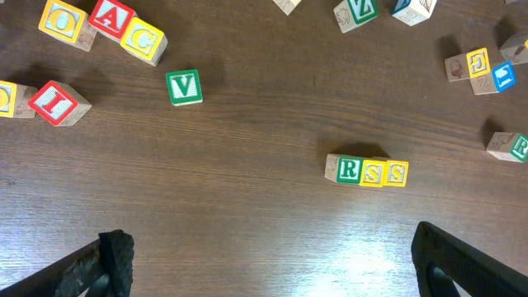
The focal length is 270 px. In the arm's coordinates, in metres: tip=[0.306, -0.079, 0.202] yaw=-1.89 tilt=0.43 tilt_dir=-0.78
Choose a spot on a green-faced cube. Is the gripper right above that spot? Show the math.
Green-faced cube: at (184, 86)
Going straight down, the gripper lands at: (225, 165)
Offset right in the image ≈ -0.042 m
Offset up in the image ≈ 0.082 m
Image right, in the arm's axes = (cos(yaw), sin(yaw)) = (cos(-1.89), sin(-1.89)) = (-0.314, -0.949)
Image up, in the arm's axes = (-sin(yaw), cos(yaw)) = (0.949, -0.314)
Move = offset right * image right + offset up * image up = -0.042 * (-0.314, -0.949) + 0.082 * (0.949, -0.314) = (0.091, 0.014) m
Target = tip + move = (0.306, -0.079) + (0.091, 0.014) = (0.397, -0.065) m
Length of the move = sqrt(0.091^2 + 0.014^2) = 0.092 m
Lined up (within 0.02 m)? 0.092 >= 0.02, so no
